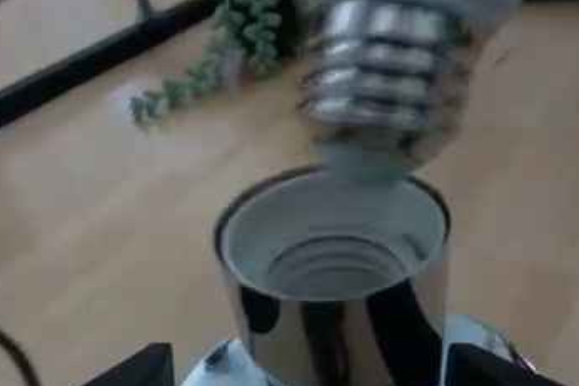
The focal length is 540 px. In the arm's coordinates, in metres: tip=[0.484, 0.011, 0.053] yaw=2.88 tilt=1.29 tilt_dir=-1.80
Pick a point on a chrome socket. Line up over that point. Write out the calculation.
Chrome socket: pixel (337, 326)
Spot straight below the gripper: (309, 366)
Error right in the picture: about 0.005 m
Error up in the picture: about -0.014 m (as if seen from straight overhead; perspective puts the point's pixel above the landing spot)
Picture right, in the arm's axes = (cos(yaw), sin(yaw)) = (cos(2.88), sin(2.88)) = (-0.966, 0.259)
Picture up, in the arm's axes = (-sin(yaw), cos(yaw)) = (-0.259, -0.966)
Move = error right * picture right + error up * picture up = 0.005 * (-0.966, 0.259) + (-0.014) * (-0.259, -0.966) = (-0.001, 0.015) m
New position = tip + move = (0.484, 0.011) + (-0.001, 0.015) = (0.483, 0.026) m
Distance to move = sqrt((-0.001)^2 + 0.015^2) = 0.015 m
Lined up already (within 0.02 m)? 0.015 < 0.02, so yes
